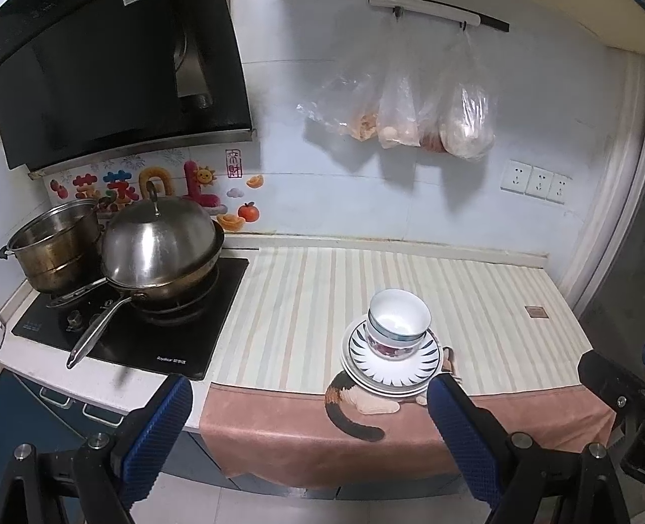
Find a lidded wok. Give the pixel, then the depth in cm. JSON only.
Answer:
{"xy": [161, 254], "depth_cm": 53.3}

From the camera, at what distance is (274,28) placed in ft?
1.75

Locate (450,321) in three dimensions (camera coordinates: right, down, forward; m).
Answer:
(0.297, 0.132, 0.662)

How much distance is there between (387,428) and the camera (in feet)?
1.49

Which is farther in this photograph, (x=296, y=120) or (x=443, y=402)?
(x=296, y=120)

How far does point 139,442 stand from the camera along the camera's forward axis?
0.216 feet

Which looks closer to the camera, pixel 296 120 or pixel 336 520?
pixel 296 120

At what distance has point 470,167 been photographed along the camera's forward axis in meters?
0.71

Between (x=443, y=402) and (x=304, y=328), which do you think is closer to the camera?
(x=443, y=402)

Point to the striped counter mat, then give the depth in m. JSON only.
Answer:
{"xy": [306, 309], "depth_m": 0.682}

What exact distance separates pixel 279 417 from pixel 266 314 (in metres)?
0.25

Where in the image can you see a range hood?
(106, 58)

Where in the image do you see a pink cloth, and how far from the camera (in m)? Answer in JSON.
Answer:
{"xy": [407, 439], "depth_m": 0.436}

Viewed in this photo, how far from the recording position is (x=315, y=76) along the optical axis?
605mm

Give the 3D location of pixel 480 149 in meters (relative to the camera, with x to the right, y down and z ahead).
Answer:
(0.329, -0.239, 0.552)

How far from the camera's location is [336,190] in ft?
2.57

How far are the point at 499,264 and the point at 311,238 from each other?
1.940 feet

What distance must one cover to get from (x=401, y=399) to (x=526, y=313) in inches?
18.14

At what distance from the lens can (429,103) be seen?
0.58 m

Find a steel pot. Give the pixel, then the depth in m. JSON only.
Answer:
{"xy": [55, 249], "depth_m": 0.535}

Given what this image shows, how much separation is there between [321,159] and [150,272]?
47.1 cm

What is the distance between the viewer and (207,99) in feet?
1.85
